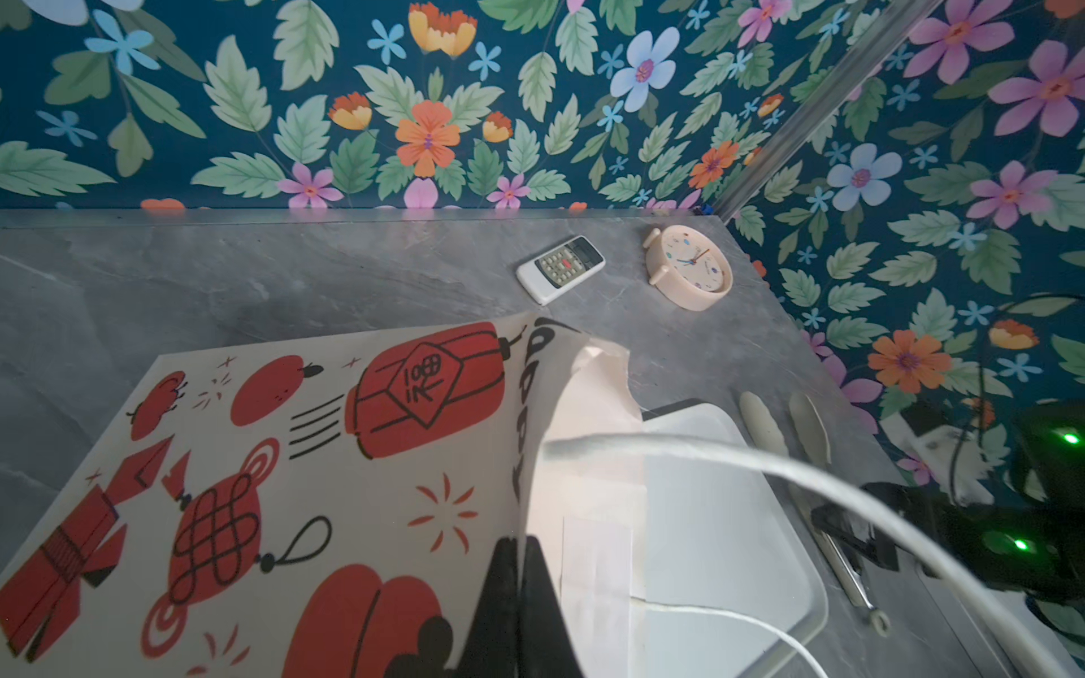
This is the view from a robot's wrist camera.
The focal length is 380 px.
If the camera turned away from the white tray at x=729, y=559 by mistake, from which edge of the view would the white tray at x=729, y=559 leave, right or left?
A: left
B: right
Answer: B
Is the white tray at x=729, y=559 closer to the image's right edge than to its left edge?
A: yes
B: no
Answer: A
